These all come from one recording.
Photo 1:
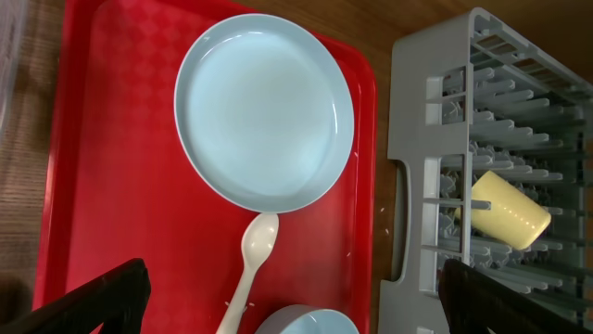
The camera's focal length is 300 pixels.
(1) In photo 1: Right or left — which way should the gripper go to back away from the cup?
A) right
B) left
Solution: B
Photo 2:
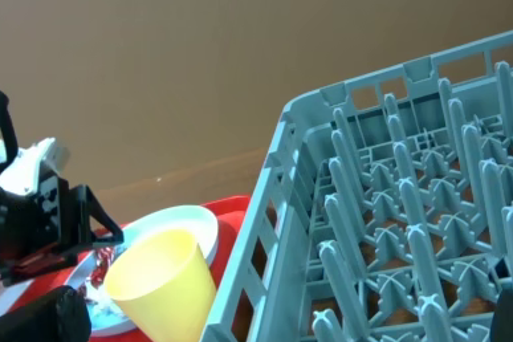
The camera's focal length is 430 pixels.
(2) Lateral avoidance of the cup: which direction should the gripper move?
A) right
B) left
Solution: A
